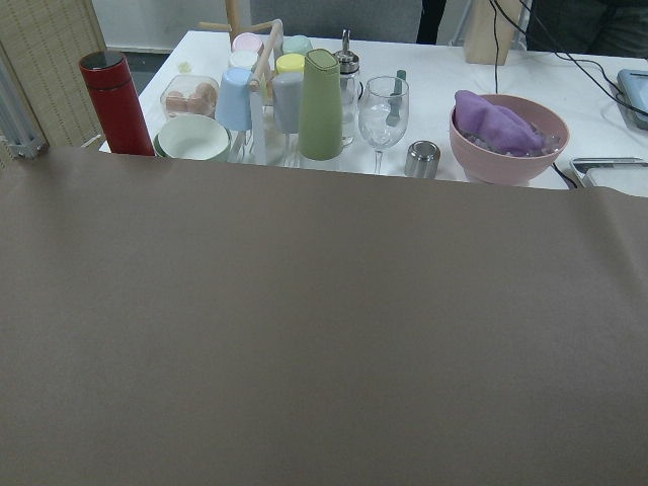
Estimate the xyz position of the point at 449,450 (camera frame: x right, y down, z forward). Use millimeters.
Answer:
(111, 182, 419)

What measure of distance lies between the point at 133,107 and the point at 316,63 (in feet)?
0.91

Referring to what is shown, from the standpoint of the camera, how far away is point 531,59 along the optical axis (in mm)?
1165

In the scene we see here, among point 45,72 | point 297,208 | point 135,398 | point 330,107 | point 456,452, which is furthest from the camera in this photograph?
point 45,72

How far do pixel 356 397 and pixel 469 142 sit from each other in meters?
0.47

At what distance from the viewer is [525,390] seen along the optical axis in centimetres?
45.9

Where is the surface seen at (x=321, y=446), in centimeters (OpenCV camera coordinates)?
(-0.3, 17.9, 42.0)

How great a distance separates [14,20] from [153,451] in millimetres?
1472

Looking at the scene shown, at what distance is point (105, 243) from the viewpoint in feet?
1.91

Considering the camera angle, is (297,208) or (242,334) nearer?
(242,334)

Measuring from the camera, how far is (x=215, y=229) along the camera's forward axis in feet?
1.98

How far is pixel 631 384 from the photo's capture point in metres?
0.47

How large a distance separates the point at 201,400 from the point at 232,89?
0.50 meters

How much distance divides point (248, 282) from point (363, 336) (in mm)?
148

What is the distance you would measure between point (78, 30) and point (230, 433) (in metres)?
1.67

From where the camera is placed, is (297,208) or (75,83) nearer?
(297,208)

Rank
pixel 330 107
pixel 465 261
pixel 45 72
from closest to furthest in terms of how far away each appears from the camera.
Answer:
1. pixel 465 261
2. pixel 330 107
3. pixel 45 72

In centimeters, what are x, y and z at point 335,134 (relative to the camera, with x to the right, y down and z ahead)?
(1.7, -16.8, 70.8)

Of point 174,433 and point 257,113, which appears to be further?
point 257,113

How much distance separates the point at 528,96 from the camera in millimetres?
1044

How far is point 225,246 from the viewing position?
0.58m

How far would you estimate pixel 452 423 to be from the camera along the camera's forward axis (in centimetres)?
43.6

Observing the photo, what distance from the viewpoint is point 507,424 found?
1.429 ft
